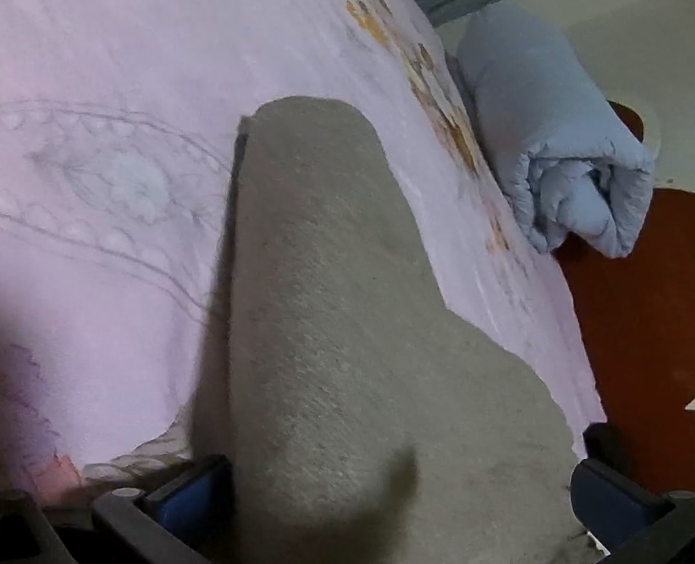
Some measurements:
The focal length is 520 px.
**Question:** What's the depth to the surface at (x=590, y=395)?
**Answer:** about 1.057 metres

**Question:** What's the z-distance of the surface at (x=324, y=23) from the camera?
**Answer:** about 0.374 metres

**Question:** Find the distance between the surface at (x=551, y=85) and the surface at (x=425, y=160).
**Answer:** about 0.638 metres

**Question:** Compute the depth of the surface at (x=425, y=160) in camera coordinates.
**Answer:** about 0.477 metres

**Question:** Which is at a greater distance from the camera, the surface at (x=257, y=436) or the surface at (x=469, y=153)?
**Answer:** the surface at (x=469, y=153)

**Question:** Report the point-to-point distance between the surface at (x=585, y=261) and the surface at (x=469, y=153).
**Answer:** about 0.650 metres

